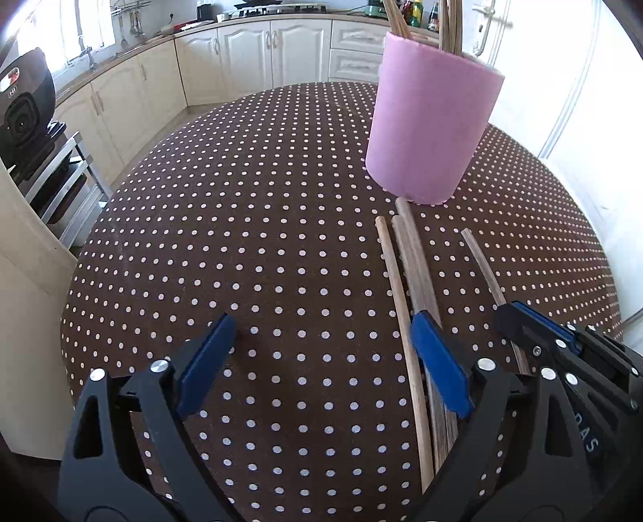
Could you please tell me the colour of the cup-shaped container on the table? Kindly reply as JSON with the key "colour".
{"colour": "pink"}

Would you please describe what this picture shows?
Black gripper jaws with blue pads reach over a round table with a brown, white-dotted covering, where several thin wooden sticks lie near a pink container holding more sticks, with pale cabinets in the background.

i need the depth for the spot at column 273, row 388
10.3 cm

I'd like to know which is nearer the camera: the table @ column 261, row 241 or the spot at column 267, row 69.
The table @ column 261, row 241

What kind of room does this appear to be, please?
A kitchen

